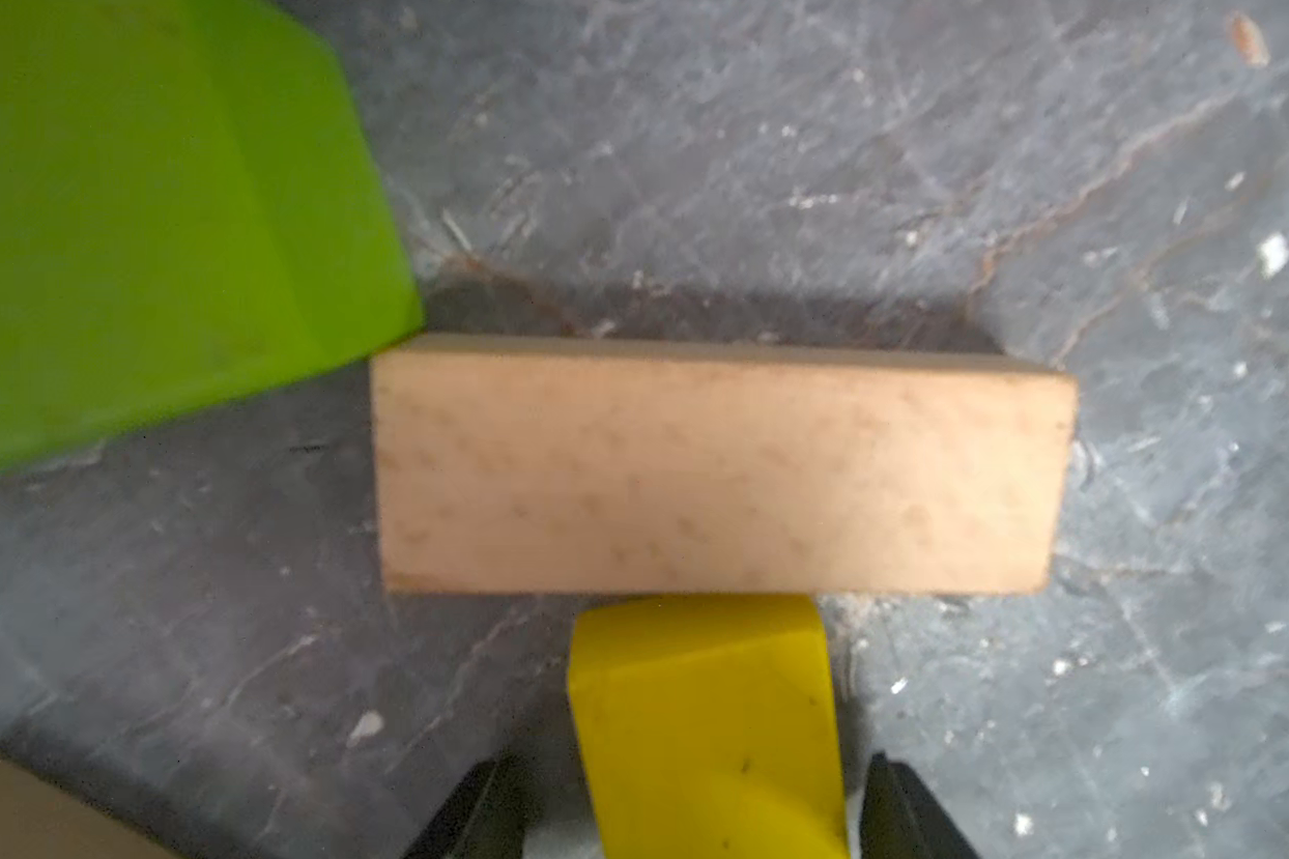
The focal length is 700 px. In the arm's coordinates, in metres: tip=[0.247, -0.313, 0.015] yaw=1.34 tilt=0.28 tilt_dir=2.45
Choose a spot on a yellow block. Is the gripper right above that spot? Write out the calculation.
Yellow block: at (715, 830)
Spot straight below the gripper: (686, 804)
Gap right in the picture ≈ 0.002 m
Gap up in the picture ≈ 0.010 m, after correcting for the viewing angle (in raw pixels, the point is below the landing spot)
Picture right, in the arm's axes = (cos(yaw), sin(yaw)) = (cos(1.34), sin(1.34)) = (0.229, 0.973)
Picture up, in the arm's axes = (-sin(yaw), cos(yaw)) = (-0.973, 0.229)
Move = gap right × picture right + gap up × picture up = 0.002 × (0.229, 0.973) + 0.010 × (-0.973, 0.229) = (-0.009, 0.004) m
New position = tip + move = (0.247, -0.313) + (-0.009, 0.004) = (0.238, -0.309) m
Distance to move = √((-0.009)² + 0.004²) = 0.010 m
Lined up (within 0.02 m)? 0.010 < 0.02, so yes
